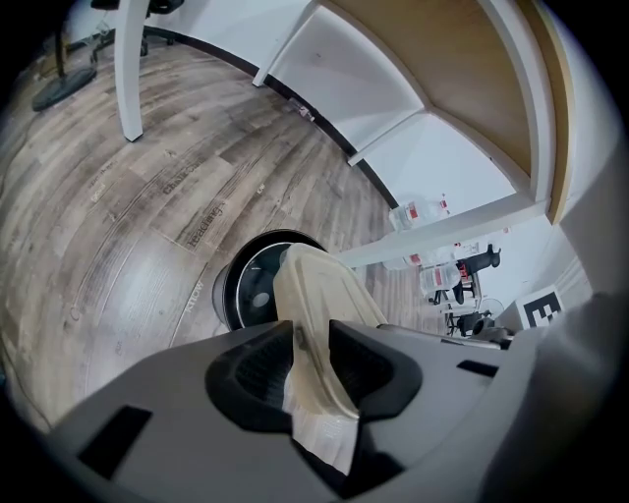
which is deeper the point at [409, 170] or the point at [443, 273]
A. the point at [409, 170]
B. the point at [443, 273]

B.

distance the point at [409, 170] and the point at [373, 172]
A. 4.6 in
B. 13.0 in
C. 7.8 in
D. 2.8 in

B.

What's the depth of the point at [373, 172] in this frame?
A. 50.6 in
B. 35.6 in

A.

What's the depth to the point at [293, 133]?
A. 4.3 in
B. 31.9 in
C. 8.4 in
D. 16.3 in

B.

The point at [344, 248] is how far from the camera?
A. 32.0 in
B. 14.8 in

A.

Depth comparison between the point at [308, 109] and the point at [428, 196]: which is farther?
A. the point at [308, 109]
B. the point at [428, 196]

B.

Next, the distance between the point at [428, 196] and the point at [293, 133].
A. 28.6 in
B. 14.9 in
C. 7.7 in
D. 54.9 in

D.

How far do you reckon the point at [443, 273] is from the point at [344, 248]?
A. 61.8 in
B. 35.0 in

A.

